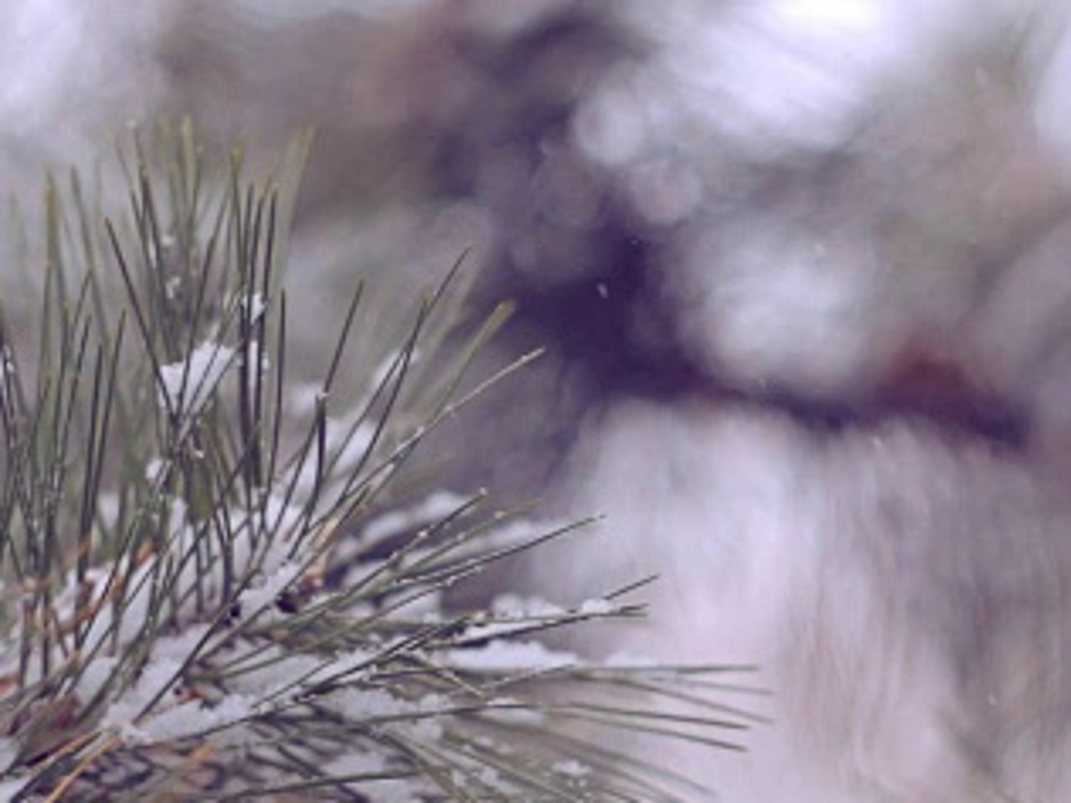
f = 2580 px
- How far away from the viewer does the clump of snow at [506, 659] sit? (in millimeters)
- About 468mm.
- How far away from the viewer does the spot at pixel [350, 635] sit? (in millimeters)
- About 460mm.
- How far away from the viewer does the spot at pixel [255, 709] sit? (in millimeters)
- About 442mm.
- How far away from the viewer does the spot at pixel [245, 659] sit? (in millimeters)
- About 449mm.
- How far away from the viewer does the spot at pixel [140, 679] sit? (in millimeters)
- About 440mm.
